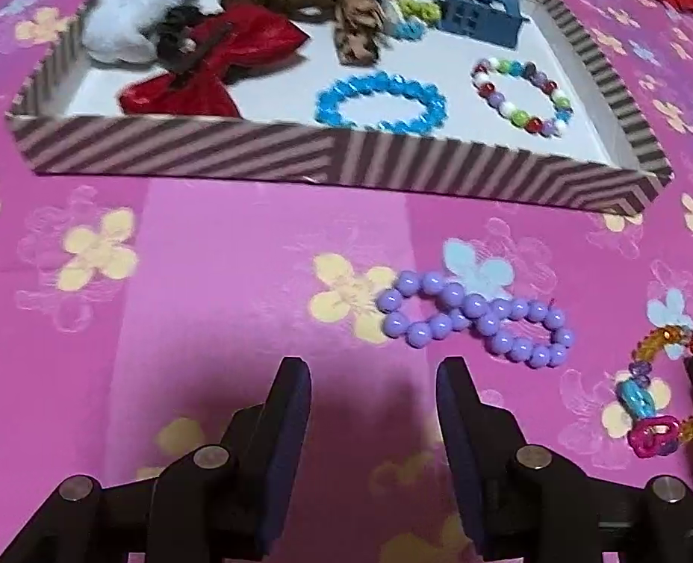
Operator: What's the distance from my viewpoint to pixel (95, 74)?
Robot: 21.3 cm or so.
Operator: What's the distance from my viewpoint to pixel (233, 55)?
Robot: 20.5 cm or so.
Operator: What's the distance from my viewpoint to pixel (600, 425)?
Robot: 16.3 cm or so.
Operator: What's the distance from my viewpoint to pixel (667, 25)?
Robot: 43.6 cm or so.
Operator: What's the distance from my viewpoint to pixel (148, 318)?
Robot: 16.0 cm or so.
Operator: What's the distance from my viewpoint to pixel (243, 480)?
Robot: 7.4 cm or so.
